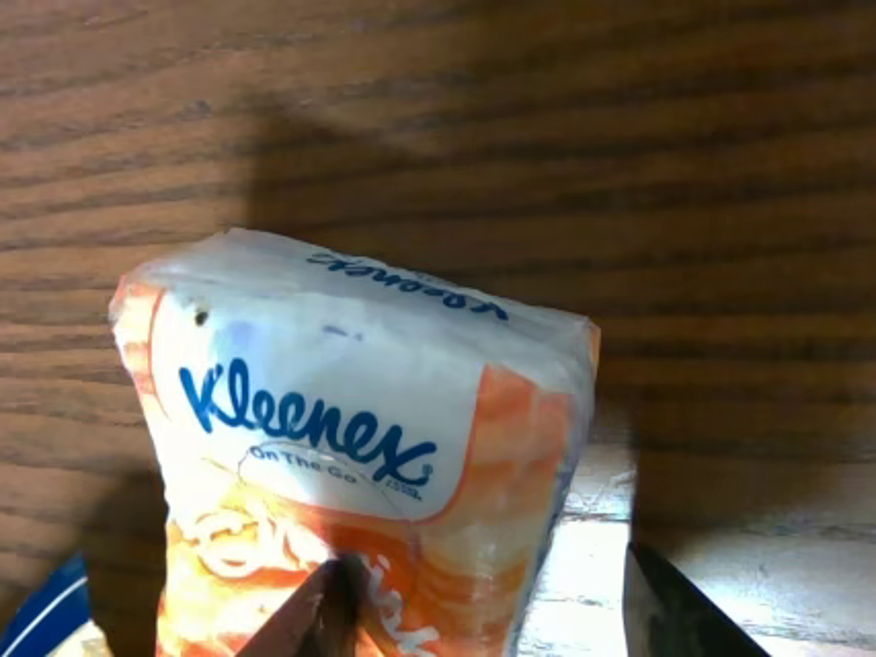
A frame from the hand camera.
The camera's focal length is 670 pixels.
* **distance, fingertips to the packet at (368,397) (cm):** 4.0
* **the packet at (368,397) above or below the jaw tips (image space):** above
